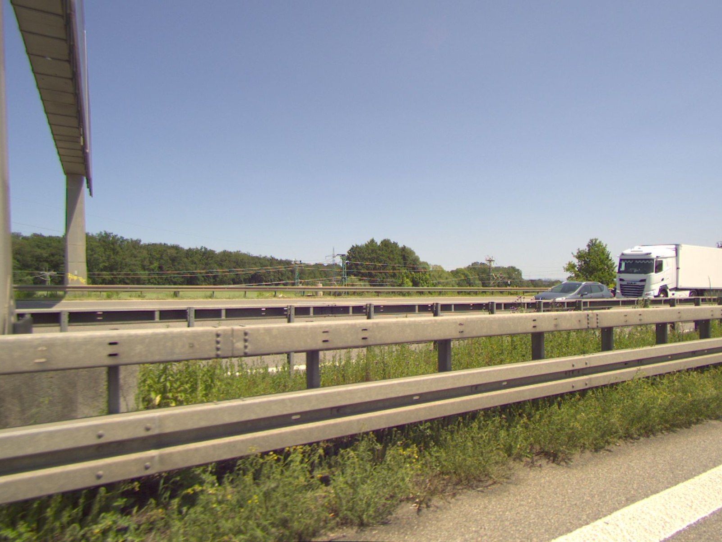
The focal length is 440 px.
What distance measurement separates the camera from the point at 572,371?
4512 mm

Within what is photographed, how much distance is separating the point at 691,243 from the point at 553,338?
1337 inches

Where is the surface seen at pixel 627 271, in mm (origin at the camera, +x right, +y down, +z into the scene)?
(18889, 24, 32461)

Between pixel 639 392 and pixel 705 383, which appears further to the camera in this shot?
pixel 705 383

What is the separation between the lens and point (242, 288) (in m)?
27.4

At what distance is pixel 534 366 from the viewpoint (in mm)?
4065

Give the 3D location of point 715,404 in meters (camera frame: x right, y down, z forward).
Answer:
(3.90, 1.42, 5.06)

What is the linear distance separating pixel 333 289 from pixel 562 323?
29550 mm

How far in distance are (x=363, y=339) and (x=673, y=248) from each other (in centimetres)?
3577

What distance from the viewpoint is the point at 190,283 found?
25405mm

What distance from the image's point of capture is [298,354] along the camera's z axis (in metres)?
3.17

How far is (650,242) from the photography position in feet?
104

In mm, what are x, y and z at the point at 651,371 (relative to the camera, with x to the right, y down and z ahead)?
(3366, 1125, 5302)

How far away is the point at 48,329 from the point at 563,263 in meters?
63.4

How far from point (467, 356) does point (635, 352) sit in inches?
71.5

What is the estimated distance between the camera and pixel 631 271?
106 ft

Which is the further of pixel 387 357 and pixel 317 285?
pixel 317 285

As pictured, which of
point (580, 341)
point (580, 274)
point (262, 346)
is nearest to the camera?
point (262, 346)

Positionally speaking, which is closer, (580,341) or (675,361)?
(675,361)

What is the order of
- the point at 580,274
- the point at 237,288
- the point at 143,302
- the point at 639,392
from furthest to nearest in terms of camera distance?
the point at 580,274, the point at 237,288, the point at 143,302, the point at 639,392

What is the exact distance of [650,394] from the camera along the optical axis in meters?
4.35

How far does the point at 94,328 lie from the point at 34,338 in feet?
1.14

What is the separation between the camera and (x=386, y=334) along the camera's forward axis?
11.3ft
